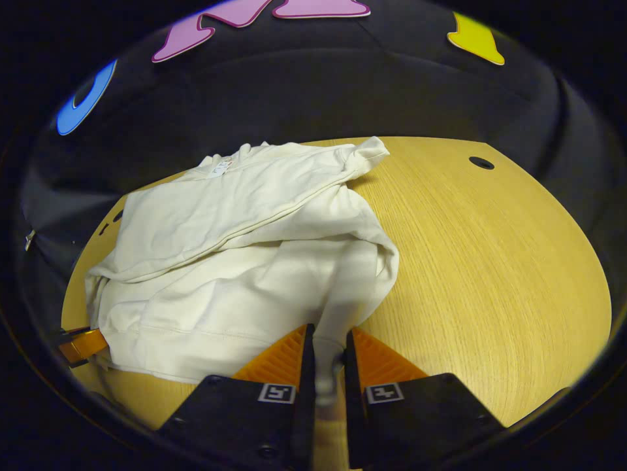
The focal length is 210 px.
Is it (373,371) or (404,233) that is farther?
(404,233)

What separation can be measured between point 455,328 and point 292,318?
0.447ft

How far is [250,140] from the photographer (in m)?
0.395

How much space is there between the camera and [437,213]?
22.0 centimetres

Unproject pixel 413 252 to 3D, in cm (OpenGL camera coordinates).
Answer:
(9.9, -1.9, -18.9)

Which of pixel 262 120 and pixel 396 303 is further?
pixel 262 120

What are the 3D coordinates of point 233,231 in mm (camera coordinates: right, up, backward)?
(-88, 6, -218)

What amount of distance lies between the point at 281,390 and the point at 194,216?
278mm

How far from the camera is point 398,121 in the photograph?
1.172 ft

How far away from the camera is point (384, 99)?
1.008ft

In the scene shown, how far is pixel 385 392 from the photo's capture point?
58 mm

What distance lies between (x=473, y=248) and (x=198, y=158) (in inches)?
21.72

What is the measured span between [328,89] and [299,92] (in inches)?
2.10

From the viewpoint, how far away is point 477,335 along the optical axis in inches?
4.54

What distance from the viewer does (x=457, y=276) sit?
16.0 centimetres

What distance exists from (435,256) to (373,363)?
14.0 centimetres

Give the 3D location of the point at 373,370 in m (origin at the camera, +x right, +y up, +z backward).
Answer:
(0.030, -0.078, -0.082)

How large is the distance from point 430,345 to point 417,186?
23.3 centimetres

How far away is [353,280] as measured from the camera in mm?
159

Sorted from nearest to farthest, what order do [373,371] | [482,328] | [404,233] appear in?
[373,371] < [482,328] < [404,233]

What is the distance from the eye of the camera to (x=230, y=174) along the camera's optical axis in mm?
336

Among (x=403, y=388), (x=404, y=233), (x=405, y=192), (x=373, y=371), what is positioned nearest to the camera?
(x=403, y=388)
